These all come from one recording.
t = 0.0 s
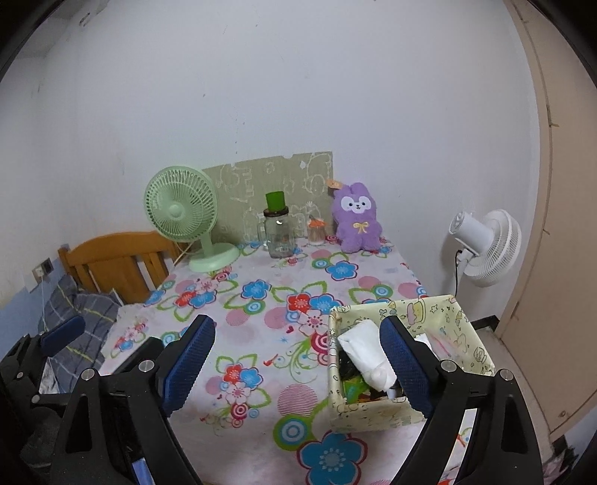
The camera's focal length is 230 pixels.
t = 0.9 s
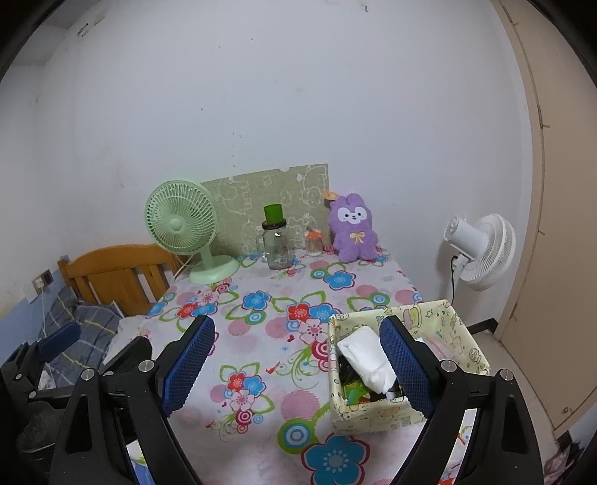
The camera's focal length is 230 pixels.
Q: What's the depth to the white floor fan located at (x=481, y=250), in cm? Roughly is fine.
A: approximately 60 centimetres
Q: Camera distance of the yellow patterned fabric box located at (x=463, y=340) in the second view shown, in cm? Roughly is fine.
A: approximately 24 centimetres
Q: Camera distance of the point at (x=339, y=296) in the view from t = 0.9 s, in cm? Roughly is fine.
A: approximately 53 centimetres
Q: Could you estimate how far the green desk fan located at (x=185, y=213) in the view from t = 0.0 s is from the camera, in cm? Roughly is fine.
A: approximately 52 centimetres
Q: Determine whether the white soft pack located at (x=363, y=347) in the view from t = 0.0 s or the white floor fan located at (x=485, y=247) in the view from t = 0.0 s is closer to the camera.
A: the white soft pack
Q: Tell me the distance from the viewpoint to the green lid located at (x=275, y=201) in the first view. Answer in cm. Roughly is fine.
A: approximately 61 centimetres
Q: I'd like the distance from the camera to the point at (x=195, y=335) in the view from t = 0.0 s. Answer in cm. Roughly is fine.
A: approximately 9 centimetres
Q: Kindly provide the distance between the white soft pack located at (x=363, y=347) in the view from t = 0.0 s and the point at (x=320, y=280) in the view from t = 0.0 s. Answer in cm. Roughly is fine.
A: approximately 31 centimetres
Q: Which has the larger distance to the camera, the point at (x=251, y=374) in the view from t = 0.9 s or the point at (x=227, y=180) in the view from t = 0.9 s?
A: the point at (x=227, y=180) in the view from t = 0.9 s
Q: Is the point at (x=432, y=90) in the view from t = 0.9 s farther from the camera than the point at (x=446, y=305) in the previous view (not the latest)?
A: yes
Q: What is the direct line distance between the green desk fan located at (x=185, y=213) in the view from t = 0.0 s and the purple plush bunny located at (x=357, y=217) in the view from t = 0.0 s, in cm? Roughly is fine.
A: approximately 47 centimetres
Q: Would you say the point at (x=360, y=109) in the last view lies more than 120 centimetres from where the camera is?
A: no
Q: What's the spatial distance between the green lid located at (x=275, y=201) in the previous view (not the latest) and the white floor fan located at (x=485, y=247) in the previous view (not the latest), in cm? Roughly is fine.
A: approximately 70 centimetres
